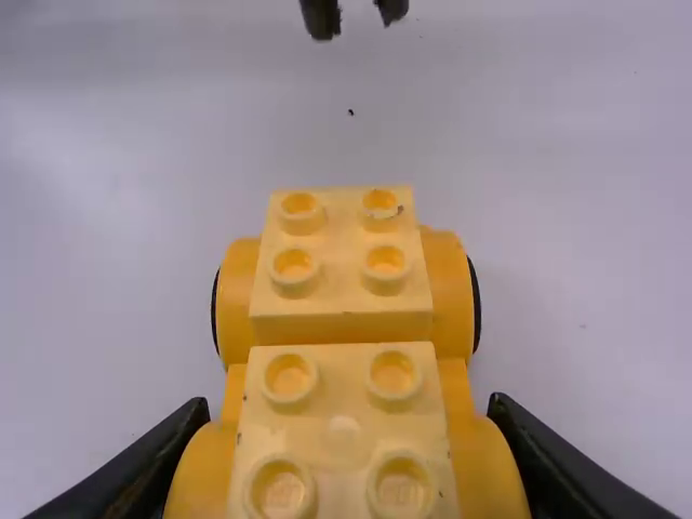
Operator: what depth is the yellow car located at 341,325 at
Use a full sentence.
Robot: From the lens, the yellow car located at 341,325 is about 7.4 centimeters away.
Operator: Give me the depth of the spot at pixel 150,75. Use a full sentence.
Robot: In camera coordinates, the spot at pixel 150,75 has a depth of 22.6 centimeters.
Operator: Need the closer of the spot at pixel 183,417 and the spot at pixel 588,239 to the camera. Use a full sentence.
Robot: Between the spot at pixel 183,417 and the spot at pixel 588,239, the one that comes first in depth is the spot at pixel 183,417.
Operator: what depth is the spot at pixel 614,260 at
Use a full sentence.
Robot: The spot at pixel 614,260 has a depth from the camera of 13.0 centimeters.
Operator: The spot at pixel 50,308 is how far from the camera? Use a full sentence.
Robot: From where the picture was taken, the spot at pixel 50,308 is about 13.1 centimeters away.
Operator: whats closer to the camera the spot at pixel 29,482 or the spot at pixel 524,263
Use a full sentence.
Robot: Between the spot at pixel 29,482 and the spot at pixel 524,263, the one closer to the camera is the spot at pixel 29,482.
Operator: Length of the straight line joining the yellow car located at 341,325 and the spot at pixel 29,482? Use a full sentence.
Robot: In the real scene, the yellow car located at 341,325 and the spot at pixel 29,482 are separated by 8.7 centimeters, point to point.
